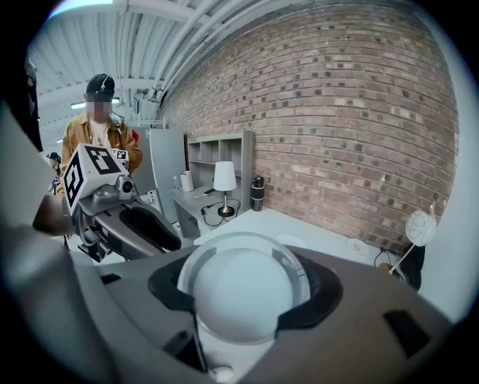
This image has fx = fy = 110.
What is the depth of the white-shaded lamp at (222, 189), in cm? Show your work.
Real size ~ 12.2 cm
Edge pixels: (215, 189), (233, 189)
Size in pixels = 233 - 215 = 18 px
Distance = focal length * real size / size in pixels = 110 * 12.2 / 18 = 74.6 cm
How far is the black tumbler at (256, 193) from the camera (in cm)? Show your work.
Real size ~ 26.4 cm
Edge pixels: (256, 211), (258, 175)
Size in pixels = sqrt((258 - 256)**2 + (211 - 175)**2) = 36 px
Distance = focal length * real size / size in pixels = 110 * 26.4 / 36 = 80.7 cm
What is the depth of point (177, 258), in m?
0.071
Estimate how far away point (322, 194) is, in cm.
60.6
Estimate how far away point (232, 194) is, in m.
1.104
